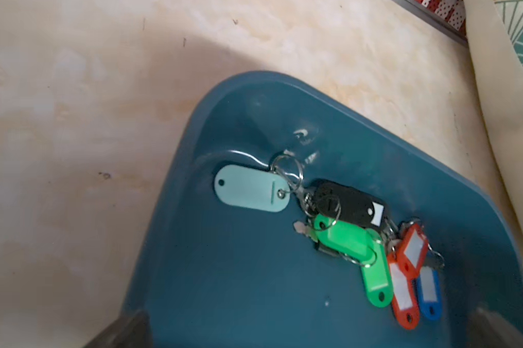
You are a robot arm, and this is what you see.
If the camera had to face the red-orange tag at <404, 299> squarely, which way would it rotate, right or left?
Right
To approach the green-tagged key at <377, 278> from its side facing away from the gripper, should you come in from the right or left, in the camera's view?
Right
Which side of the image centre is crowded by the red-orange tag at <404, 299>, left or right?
Right
